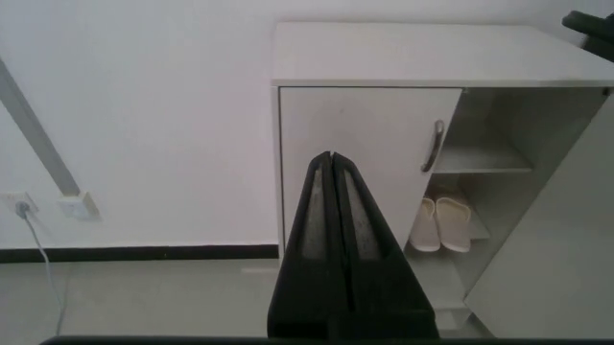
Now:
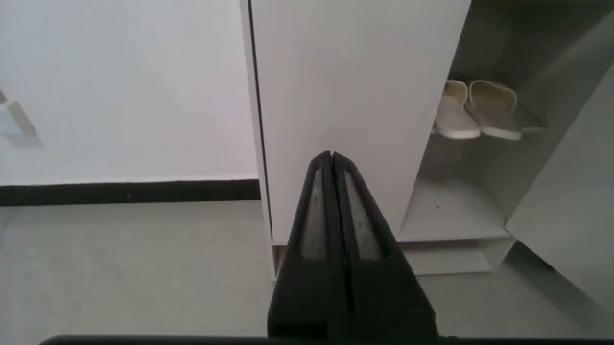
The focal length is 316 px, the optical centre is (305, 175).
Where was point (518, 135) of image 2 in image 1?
[467, 249]
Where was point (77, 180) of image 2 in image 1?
[126, 244]
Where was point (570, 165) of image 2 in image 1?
[502, 271]
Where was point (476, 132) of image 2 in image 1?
[437, 247]
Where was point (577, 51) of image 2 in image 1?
[508, 194]
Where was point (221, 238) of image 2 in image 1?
[243, 293]
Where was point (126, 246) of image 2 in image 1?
[167, 300]
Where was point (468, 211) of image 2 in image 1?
[436, 282]
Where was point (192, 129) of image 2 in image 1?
[222, 212]
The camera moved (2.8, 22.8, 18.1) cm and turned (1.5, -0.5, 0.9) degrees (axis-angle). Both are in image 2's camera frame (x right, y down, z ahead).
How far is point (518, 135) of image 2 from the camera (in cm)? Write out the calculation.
Match in image 1: (467, 249)
Lens distortion: small
Corrected for the turn = (467, 249) rotated by (-1.5, 0.5, -0.9) degrees = (473, 256)
Disparity in y = 256 - 135 = 121 px
Pixels from centre = 256 - 175 = 81 px
Depth = (focal length · move down - pixels from centre · move ahead) / disparity = (316 · 22.8 - 81 · 18.1) / 121 = (7204.8 - 1466.1) / 121 = 5738.7 / 121 = 47.4 cm
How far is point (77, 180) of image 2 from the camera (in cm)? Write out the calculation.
Match in image 1: (126, 244)
Lens distortion: small
Corrected for the turn = (126, 244) rotated by (-1.5, 0.5, -0.9) degrees = (130, 255)
Disparity in y = 255 - 180 = 75 px
Pixels from centre = 255 - 175 = 80 px
Depth = (focal length · move down - pixels from centre · move ahead) / disparity = (316 · 22.8 - 80 · 18.1) / 75 = (7204.8 - 1448) / 75 = 5756.8 / 75 = 76.8 cm
